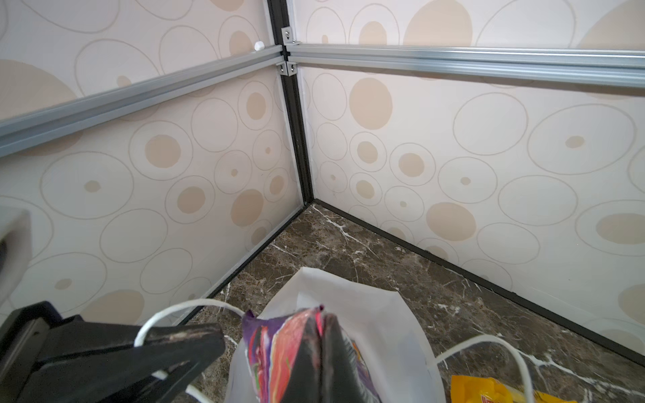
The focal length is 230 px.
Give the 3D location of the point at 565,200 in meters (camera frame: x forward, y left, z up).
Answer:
(0.376, -0.406, -0.002)

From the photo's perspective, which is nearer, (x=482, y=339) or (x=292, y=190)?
(x=482, y=339)

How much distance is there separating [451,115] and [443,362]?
16.85 inches

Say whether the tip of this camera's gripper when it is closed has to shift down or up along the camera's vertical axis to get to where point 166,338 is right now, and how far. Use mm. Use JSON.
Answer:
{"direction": "down", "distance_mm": 24}

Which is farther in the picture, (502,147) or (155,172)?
(155,172)

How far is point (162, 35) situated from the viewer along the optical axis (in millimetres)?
365

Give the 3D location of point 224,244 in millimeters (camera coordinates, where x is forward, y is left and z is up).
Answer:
(603, 262, -113)

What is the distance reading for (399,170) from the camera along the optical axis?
0.542 metres

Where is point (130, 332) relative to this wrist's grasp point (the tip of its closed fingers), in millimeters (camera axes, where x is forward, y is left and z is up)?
(33, 108, -20)

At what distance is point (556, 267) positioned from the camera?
17.30 inches

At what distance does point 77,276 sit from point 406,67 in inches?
25.40

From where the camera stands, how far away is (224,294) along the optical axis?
0.555 m

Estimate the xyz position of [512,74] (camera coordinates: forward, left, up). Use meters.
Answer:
(0.306, -0.259, 0.159)

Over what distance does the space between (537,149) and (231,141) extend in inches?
22.88

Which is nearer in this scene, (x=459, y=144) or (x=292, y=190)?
(x=459, y=144)

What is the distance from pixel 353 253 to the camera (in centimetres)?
60.8

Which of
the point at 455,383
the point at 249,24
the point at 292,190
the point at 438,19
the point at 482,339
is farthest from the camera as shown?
the point at 292,190

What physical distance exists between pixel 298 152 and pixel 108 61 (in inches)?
17.29

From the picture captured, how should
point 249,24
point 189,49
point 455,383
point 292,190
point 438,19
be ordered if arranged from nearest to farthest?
point 438,19 < point 455,383 < point 189,49 < point 249,24 < point 292,190

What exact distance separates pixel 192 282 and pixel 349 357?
605 millimetres

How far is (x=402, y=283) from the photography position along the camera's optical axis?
534 mm

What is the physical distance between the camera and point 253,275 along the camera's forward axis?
0.587 m

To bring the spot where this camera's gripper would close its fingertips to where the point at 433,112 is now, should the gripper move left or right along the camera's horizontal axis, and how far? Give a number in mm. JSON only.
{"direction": "right", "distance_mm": 212}

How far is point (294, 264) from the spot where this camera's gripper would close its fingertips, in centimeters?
52.1

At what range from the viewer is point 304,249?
2.071 feet

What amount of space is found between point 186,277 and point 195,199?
189 millimetres

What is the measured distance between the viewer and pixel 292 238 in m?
0.661
